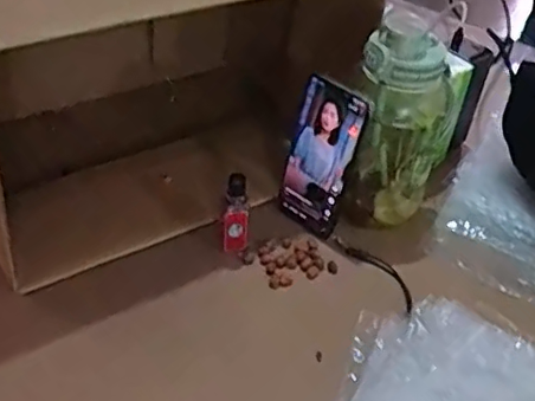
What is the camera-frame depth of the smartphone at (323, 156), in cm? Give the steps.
Edge pixels: (343, 85), (300, 223)
True size across the view ≈ 14.4 cm
Size in pixels = √((343 − 300)² + (223 − 85)²) = 145 px
Focal length ≈ 680 px
Distance from the camera = focal length × true size / size in pixels = 680 × 14.4 / 145 = 67.5 cm
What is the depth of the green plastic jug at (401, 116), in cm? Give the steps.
Edge pixels: (425, 11), (390, 227)
True size across the view ≈ 21.4 cm
Size in pixels = √((425 − 390)² + (227 − 11)²) = 219 px
Distance from the camera = focal length × true size / size in pixels = 680 × 21.4 / 219 = 66.4 cm
